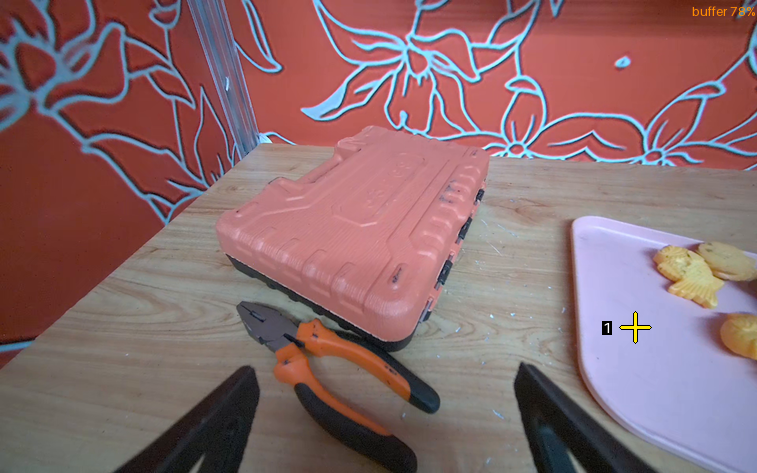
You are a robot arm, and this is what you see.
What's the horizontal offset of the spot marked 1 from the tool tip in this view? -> 204 mm right
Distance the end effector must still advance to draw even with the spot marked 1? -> 94 mm
